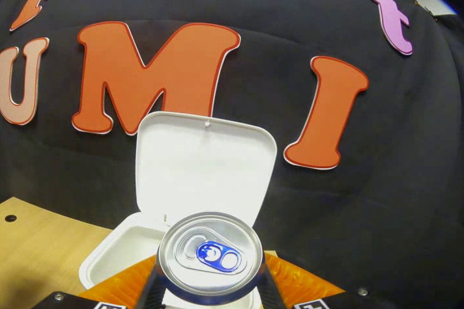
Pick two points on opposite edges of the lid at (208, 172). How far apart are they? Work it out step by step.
Real span ≈ 18.8 cm
Opposite edges: (135, 164), (269, 180)
Span in the image = √((269 − 135)² + (180 − 164)²) = 135 px
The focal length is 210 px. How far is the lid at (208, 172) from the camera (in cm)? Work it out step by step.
Distance = focal length × real span ÷ span in the image = 210 × 18.8 ÷ 135 = 29.2 cm
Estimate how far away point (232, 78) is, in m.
0.364
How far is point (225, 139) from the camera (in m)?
0.257
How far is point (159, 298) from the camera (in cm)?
10.3
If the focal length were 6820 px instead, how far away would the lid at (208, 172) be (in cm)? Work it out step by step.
Distance = focal length × real span ÷ span in the image = 6820 × 18.8 ÷ 135 = 949.7 cm
